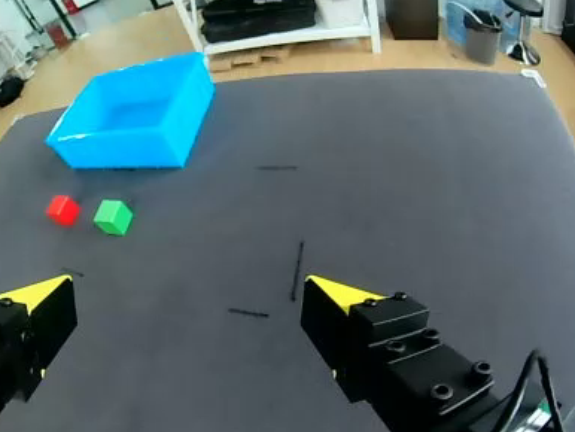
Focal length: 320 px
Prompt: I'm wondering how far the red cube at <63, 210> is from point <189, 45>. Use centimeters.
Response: 218.9 cm.

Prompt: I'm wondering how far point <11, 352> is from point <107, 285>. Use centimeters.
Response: 27.4 cm.

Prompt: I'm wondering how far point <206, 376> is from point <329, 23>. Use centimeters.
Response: 181.6 cm.

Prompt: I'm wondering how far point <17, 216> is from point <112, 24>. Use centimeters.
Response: 390.2 cm.

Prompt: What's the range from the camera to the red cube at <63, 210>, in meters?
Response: 0.341 m.

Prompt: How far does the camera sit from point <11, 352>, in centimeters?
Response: 5.7 cm.

